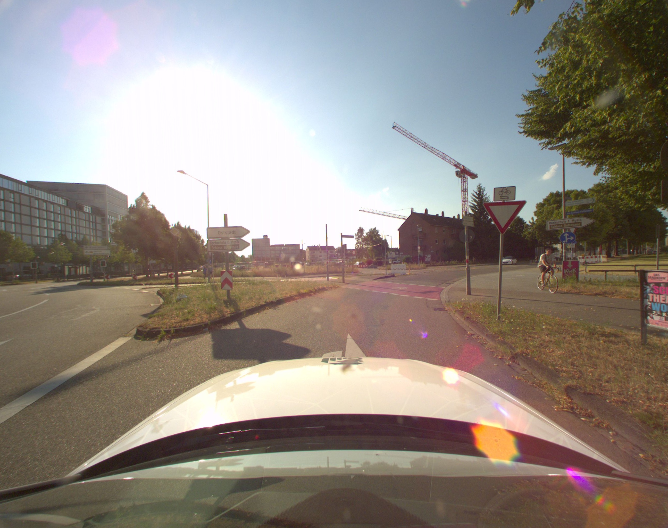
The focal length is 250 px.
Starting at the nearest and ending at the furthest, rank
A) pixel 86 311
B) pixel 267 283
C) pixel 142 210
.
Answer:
pixel 86 311, pixel 267 283, pixel 142 210

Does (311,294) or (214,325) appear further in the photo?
(311,294)

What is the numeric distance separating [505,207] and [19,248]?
249 ft

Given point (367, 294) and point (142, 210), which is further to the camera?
point (142, 210)

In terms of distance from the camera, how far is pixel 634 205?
905cm

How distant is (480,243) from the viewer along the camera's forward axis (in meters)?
55.6

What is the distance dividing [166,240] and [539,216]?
301 ft

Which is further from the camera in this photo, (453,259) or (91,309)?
(453,259)

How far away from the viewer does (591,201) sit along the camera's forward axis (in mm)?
13176

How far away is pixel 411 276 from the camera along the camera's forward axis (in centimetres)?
2112

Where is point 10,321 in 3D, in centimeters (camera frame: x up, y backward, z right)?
(-175, -748, -983)

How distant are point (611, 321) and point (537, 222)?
68.6 meters

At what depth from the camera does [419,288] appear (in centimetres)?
1284

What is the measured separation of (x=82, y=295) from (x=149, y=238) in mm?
33551

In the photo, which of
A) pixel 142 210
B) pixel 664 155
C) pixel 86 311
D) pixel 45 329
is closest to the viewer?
pixel 664 155

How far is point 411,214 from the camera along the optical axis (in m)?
62.8

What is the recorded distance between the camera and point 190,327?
5778 millimetres

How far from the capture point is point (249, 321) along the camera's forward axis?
6595mm

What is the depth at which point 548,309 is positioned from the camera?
6800 mm

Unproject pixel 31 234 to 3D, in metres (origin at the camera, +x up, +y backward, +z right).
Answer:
(8.60, -77.59, -95.43)

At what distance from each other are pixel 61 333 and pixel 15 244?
67.3m

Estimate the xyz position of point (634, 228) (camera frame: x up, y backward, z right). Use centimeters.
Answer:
(772, -5715, 6771)

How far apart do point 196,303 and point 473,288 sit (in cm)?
1209
